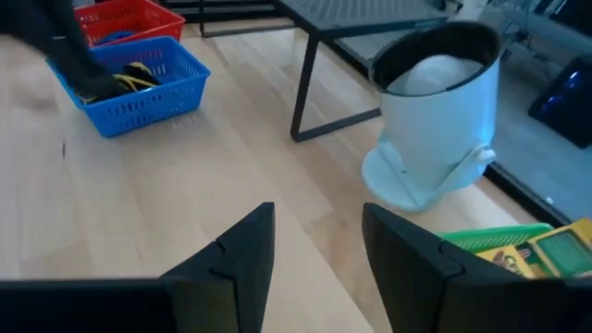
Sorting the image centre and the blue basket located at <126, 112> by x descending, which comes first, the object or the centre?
The centre.

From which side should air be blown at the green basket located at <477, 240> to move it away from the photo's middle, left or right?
Left.

